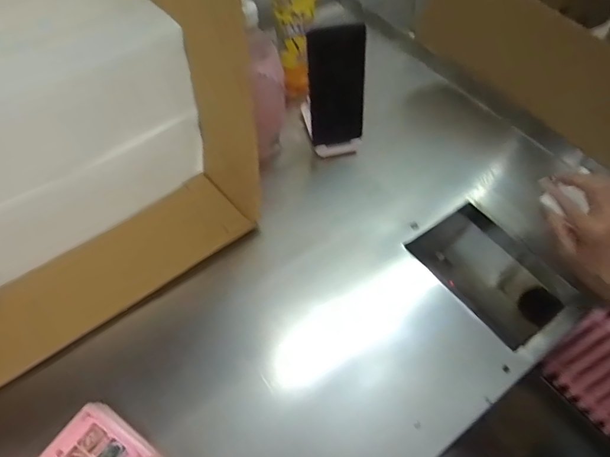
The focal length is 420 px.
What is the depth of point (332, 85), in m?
0.55
